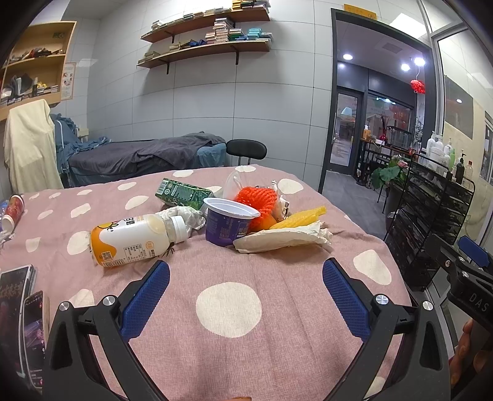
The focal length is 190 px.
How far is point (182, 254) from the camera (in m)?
0.252
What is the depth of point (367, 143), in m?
3.510
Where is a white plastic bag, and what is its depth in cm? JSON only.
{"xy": [266, 240], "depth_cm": 25.6}
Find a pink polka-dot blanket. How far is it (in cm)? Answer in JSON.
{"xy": [255, 326], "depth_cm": 15.2}
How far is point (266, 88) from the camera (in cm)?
121.3
